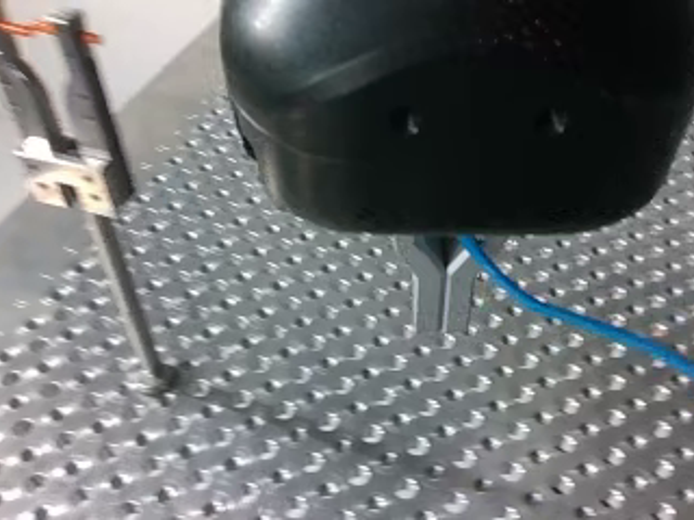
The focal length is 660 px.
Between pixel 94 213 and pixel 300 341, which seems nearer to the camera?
pixel 94 213

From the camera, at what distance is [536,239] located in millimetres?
370

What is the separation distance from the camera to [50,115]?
21.4 centimetres

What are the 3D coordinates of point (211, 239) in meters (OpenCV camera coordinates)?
(-0.074, -0.011, 0.370)

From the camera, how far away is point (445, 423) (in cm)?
28.4

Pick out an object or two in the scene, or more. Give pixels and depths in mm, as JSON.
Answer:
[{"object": "pale clip", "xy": [63, 187], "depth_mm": 222}, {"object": "post", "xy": [124, 293], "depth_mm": 261}]

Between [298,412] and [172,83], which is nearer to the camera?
[298,412]

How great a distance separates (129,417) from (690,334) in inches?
10.62

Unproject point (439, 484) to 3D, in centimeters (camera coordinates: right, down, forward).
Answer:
(3.7, 9.1, 26.4)

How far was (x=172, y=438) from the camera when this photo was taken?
0.280 meters

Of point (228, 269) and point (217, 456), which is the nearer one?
point (217, 456)

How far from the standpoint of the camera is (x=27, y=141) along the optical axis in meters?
0.221

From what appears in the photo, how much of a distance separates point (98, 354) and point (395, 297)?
14.4cm

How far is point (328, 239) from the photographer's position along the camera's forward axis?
0.370m

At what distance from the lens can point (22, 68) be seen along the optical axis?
203 mm

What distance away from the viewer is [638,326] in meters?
0.323

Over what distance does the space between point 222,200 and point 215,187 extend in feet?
0.045

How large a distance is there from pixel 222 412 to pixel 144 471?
0.038m
